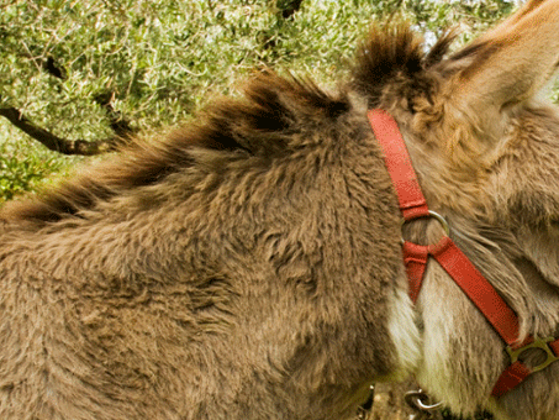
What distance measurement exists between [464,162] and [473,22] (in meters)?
2.92

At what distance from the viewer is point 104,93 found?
454 centimetres

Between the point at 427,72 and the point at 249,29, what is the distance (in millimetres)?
2378

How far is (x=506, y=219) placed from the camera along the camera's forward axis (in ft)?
5.78

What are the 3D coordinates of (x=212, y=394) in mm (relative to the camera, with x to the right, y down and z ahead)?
(-146, 405, 1630)

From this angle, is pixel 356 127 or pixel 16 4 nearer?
pixel 356 127

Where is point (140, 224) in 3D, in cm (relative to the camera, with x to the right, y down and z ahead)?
(-33, 3, 175)

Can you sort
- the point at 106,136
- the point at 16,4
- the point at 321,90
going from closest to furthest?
the point at 321,90 < the point at 16,4 < the point at 106,136

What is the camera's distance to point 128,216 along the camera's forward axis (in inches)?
69.9

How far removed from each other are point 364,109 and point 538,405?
869 millimetres

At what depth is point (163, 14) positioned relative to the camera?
4131 mm

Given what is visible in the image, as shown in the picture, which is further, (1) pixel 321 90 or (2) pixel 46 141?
(2) pixel 46 141

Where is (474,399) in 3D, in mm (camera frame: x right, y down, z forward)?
(482, 468, 1817)

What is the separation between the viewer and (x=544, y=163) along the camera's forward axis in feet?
5.79

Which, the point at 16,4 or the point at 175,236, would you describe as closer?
the point at 175,236

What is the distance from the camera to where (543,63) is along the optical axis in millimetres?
1692

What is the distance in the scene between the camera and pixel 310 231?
1.72 meters

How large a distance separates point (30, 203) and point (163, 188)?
0.35 meters

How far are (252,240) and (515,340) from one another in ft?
2.20

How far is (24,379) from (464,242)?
1014 mm

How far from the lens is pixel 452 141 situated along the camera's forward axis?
1.76 metres

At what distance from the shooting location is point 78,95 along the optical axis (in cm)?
396

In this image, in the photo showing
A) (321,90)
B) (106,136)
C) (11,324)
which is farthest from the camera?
(106,136)
